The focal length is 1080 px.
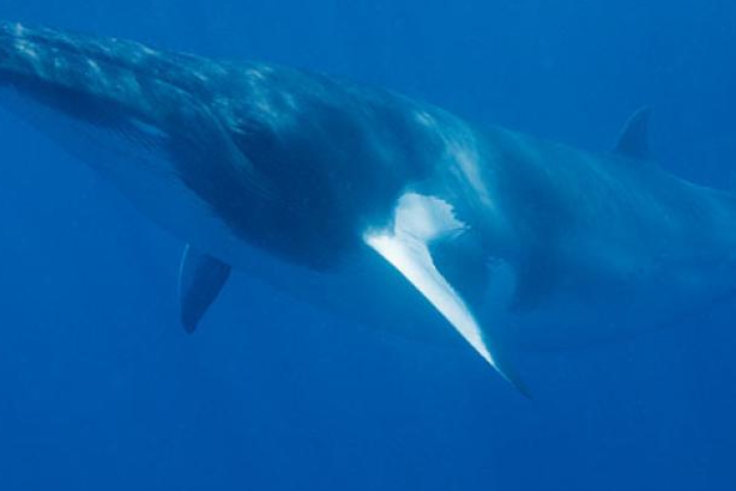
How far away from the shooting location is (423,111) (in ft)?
29.7

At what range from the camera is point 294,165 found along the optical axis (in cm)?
694

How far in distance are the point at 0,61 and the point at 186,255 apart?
4.04 meters

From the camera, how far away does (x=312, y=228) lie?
7109 mm

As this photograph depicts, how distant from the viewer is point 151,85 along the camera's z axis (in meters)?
6.48

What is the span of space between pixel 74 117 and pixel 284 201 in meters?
1.51

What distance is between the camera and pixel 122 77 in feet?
20.8

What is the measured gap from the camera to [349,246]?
24.0 ft

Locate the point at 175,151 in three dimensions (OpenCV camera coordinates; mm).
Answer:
(-1150, -562, 6416)

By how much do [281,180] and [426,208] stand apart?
4.55 feet

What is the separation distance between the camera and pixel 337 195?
717cm

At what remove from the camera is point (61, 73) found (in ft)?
19.6

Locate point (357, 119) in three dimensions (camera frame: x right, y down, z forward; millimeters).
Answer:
(-74, -919, 7905)

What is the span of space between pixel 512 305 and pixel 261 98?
3241 mm

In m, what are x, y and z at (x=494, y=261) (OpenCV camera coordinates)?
(0.97, 0.12, 8.70)

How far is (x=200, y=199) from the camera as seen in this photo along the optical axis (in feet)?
22.2
